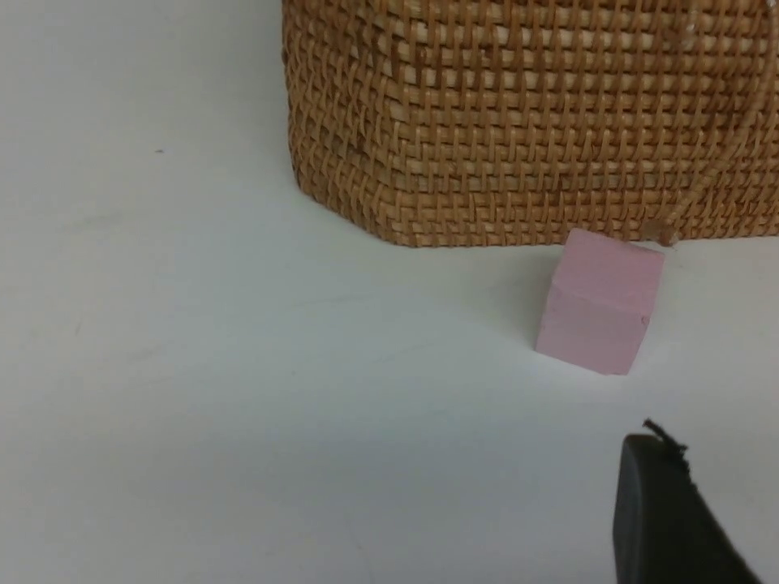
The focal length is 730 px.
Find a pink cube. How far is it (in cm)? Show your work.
Pixel: (607, 272)
Endpoints: (580, 366), (619, 241)
Size in pixels = sqrt((619 - 580)^2 + (366 - 241)^2) = 131 px
Actual size: about 4.7 cm
Distance = focal length * actual size / size in pixels = 730 * 4.7 / 131 = 26.2 cm
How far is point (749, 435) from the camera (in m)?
0.253
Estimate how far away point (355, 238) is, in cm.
30.3
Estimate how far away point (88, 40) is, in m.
0.393
